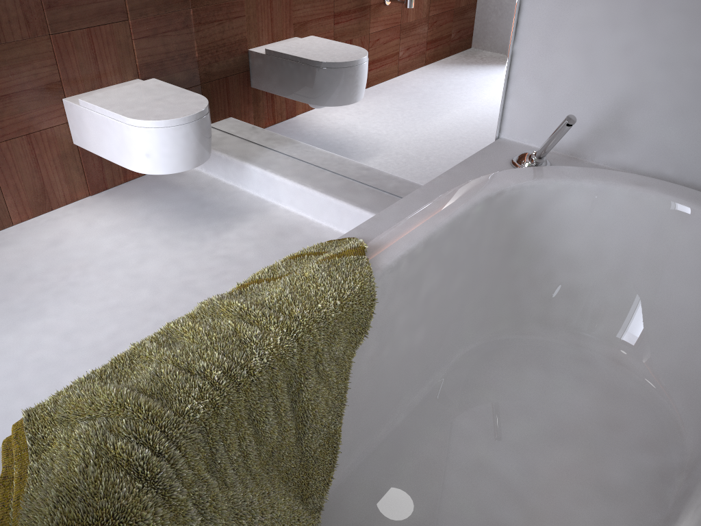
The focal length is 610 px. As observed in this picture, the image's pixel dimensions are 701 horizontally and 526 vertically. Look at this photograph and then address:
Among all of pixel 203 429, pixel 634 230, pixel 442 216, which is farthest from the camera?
pixel 634 230

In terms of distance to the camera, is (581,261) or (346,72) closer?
(581,261)

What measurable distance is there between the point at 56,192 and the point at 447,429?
1.79 metres

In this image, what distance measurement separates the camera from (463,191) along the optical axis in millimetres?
1508

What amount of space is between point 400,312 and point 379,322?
81 millimetres

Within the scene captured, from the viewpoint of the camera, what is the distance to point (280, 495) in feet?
3.45

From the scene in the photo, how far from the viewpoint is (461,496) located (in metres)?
1.26

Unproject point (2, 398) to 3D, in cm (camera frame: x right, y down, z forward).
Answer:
(-90, 35, 156)

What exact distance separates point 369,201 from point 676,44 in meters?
1.08

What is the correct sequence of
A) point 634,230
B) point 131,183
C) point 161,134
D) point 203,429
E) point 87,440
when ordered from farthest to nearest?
1. point 131,183
2. point 161,134
3. point 634,230
4. point 203,429
5. point 87,440

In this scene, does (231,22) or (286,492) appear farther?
(231,22)

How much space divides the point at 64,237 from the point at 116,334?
2.12ft

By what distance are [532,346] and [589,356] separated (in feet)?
0.48

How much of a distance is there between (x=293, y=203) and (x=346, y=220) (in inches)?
10.6

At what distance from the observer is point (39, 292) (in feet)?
6.36

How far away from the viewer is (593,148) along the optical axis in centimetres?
172

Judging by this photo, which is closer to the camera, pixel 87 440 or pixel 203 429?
pixel 87 440

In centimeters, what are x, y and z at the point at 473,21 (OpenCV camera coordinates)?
(36, -70, 177)

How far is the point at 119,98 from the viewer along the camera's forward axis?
2.17 m

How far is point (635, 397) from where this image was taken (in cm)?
150

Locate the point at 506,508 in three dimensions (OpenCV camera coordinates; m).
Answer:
(0.32, 0.50, 1.24)

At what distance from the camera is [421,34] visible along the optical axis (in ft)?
6.21

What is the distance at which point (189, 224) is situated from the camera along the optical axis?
91.0 inches
